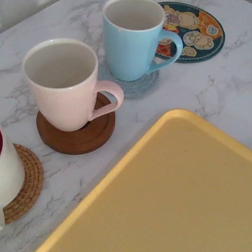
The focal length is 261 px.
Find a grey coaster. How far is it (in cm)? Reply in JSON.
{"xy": [143, 86], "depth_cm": 40.9}
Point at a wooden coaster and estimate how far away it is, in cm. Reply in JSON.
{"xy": [80, 139], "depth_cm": 34.6}
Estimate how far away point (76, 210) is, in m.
0.291
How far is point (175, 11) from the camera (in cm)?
53.3
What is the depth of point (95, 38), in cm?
47.5
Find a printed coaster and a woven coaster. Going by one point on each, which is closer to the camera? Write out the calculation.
Printed coaster: pixel (196, 27), depth ≈ 50.7 cm
Woven coaster: pixel (28, 179), depth ≈ 31.5 cm
Depths: 31.5 < 50.7
Answer: woven coaster
